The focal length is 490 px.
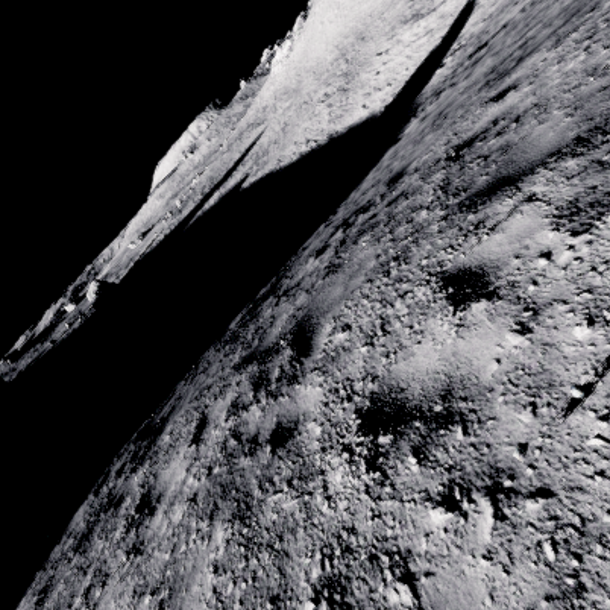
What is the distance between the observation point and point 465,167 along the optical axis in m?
5.26

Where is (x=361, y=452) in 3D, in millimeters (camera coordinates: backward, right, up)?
(-3175, 339, -883)

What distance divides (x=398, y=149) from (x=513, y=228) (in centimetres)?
1146

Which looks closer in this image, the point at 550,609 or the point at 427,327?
the point at 550,609

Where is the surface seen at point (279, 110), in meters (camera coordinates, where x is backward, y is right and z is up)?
(-70.87, -3.84, 30.02)

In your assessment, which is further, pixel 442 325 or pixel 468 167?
pixel 468 167

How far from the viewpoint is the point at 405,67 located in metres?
32.6

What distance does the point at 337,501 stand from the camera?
3074mm

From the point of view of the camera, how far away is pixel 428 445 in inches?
107

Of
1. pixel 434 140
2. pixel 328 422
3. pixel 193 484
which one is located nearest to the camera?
pixel 328 422

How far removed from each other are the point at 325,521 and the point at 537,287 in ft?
5.92

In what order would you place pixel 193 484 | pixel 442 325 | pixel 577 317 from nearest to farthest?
pixel 577 317 < pixel 442 325 < pixel 193 484

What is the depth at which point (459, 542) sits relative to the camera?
7.25 ft

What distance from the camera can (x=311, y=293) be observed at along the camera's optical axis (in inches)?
267

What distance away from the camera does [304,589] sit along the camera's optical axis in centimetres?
281

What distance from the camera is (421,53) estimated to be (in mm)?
31411

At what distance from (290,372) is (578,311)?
309 cm

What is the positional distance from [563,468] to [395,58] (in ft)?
130

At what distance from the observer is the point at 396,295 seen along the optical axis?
4.17 m

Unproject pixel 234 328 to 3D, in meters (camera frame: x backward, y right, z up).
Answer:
(-11.21, -1.64, -0.48)

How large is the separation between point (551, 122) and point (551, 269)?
6.71 ft

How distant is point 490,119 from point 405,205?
1442 mm
